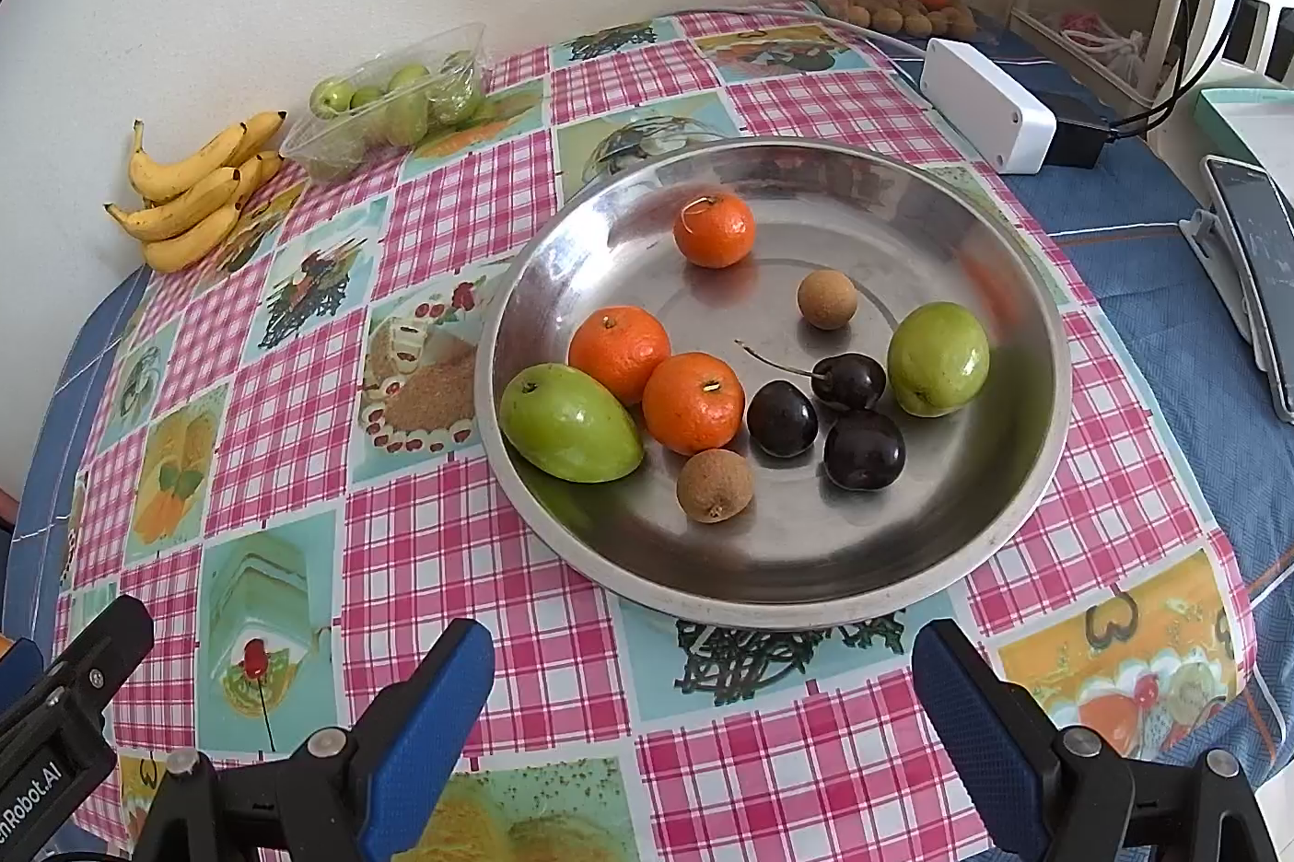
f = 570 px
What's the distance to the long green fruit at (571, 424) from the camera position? 18.4 cm
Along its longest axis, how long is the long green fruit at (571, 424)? 5.3 cm
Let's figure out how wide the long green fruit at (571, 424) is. 3.6 cm
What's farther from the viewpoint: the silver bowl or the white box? the white box
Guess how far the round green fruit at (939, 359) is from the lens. 18.7 cm
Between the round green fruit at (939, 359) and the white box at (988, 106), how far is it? 21.7 cm
